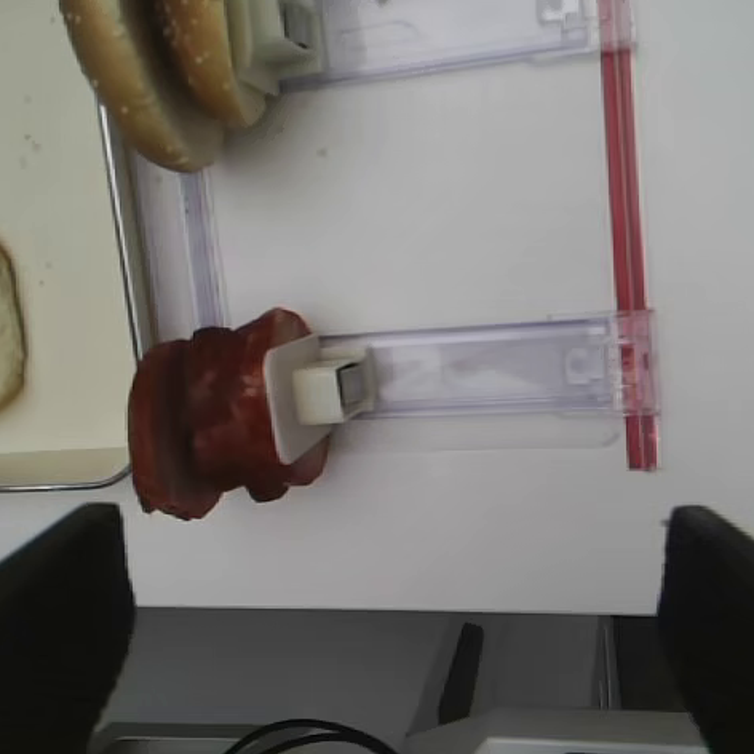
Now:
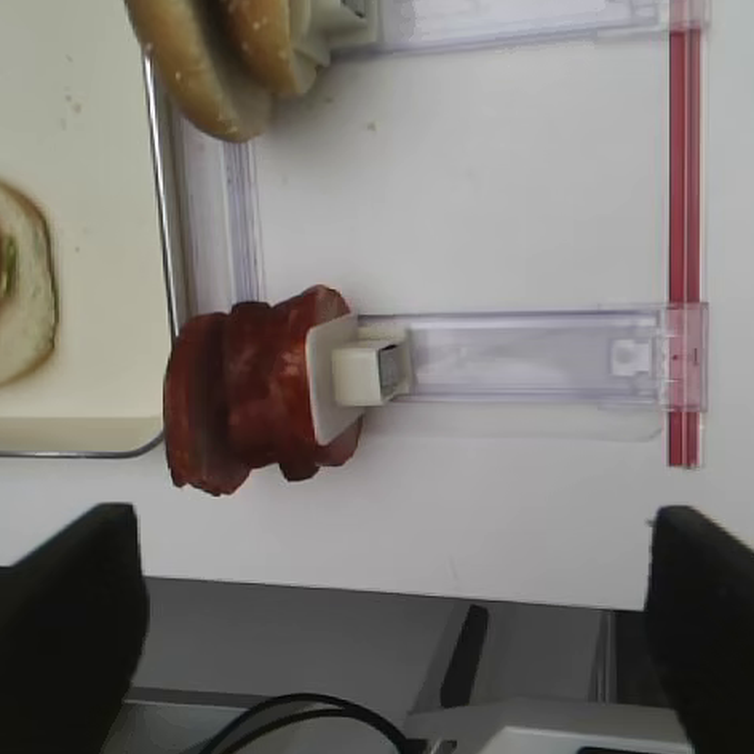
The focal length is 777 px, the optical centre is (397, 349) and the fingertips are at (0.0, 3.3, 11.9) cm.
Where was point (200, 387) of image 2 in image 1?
[164, 413]
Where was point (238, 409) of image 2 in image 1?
[202, 433]
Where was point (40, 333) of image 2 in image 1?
[9, 368]
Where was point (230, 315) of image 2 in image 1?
[191, 341]
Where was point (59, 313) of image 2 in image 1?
[27, 348]
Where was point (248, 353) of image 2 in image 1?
[209, 378]
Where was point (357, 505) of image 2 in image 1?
[328, 524]
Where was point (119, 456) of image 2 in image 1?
[91, 486]
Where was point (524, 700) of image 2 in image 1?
[506, 710]
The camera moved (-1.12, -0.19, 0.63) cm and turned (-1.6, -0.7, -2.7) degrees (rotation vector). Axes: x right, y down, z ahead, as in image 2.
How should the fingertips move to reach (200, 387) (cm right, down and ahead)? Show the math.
Same point in image 1: (164, 413)
Lens distortion: small
Without the rotation = (164, 413) rotated by (1.6, 0.7, 2.7) degrees = (172, 380)
Shift in x = 172 - 200 = -28 px
Pixels from centre = 172 - 397 = -225 px
Depth = (focal length * move right - pixels from centre * move ahead) / shift = (777 * (-1.12) - (-225) * 0.63) / (-28) = (-870.24 - (-141.75)) / (-28) = -728.49 / (-28) = 26.0 cm
Right of the camera = (x - centre x) * depth / focal length = (200 - 397) * 26.0 / 777 = -6.6 cm
Down from the camera = (y - centre y) * depth / focal length = (387 - 349) * 26.0 / 777 = 1.3 cm
From the fingertips = (right, down, depth) - fingertips = (-6.6, 1.3, 26.0) - (0.0, 3.3, 11.9) = (-6.6, -2.0, 14.1) cm
If I closed now, would that point be between the fingertips? no
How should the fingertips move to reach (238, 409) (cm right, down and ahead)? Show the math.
Same point in image 1: (202, 433)
Lens distortion: small
Without the rotation = (202, 433) rotated by (1.6, 0.7, 2.7) degrees = (209, 402)
Shift in x = 209 - 238 = -29 px
Pixels from centre = 209 - 397 = -188 px
Depth = (focal length * move right - pixels from centre * move ahead) / shift = (777 * (-1.12) - (-188) * 0.63) / (-29) = (-870.24 - (-118.44)) / (-29) = -751.8 / (-29) = 25.9 cm
Right of the camera = (x - centre x) * depth / focal length = (238 - 397) * 25.9 / 777 = -5.3 cm
Down from the camera = (y - centre y) * depth / focal length = (409 - 349) * 25.9 / 777 = 2.0 cm
From the fingertips = (right, down, depth) - fingertips = (-5.3, 2.0, 25.9) - (0.0, 3.3, 11.9) = (-5.3, -1.3, 14.0) cm
If I closed now, would that point be between the fingertips? no
